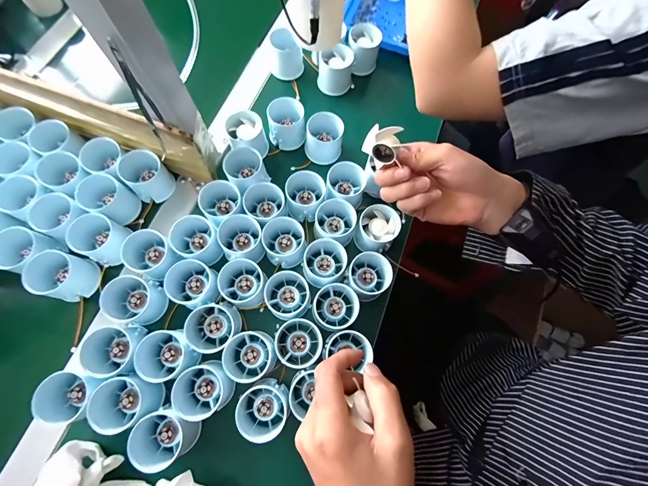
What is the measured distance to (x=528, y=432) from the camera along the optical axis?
1.417 ft

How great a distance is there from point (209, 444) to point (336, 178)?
36.5cm

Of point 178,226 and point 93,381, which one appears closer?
point 93,381

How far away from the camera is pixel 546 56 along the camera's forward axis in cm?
29.7

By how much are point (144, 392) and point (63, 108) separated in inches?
14.35

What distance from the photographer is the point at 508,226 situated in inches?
11.88

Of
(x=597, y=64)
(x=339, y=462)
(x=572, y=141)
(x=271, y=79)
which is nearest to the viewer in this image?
(x=339, y=462)

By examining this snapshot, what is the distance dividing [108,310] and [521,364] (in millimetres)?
597

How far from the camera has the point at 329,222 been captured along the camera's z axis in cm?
40.2

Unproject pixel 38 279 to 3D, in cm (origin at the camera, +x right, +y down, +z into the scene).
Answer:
(-33.2, 4.2, 35.0)

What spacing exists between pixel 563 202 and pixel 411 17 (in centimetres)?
26.5

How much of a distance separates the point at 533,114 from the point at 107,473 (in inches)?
23.92

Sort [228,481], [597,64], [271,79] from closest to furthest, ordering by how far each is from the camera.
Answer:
[597,64], [228,481], [271,79]

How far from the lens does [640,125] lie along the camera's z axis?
1.129 feet

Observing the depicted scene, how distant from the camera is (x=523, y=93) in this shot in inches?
12.47

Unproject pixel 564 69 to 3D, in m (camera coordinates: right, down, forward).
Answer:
(0.238, -0.172, 0.297)

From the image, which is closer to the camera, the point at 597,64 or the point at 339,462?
the point at 339,462

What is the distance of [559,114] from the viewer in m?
0.34

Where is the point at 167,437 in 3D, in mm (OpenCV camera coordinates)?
(-163, 202, 313)

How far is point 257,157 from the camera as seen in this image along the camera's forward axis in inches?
16.06

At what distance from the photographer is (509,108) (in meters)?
0.33

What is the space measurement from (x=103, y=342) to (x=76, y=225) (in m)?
0.15

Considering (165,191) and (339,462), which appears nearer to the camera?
(339,462)
